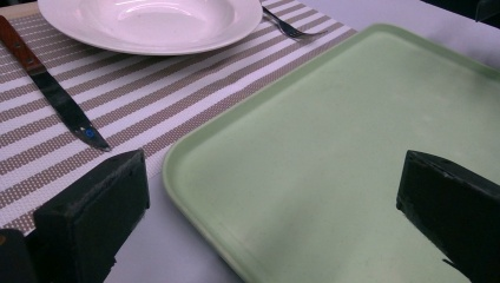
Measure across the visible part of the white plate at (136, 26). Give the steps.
Real span ≈ 16.7 cm
Edges: (54, 27), (255, 27)
Apparent span = 255 − 54 = 201 px
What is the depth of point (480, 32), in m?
0.412
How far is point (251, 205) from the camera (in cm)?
16.3
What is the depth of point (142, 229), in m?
0.146
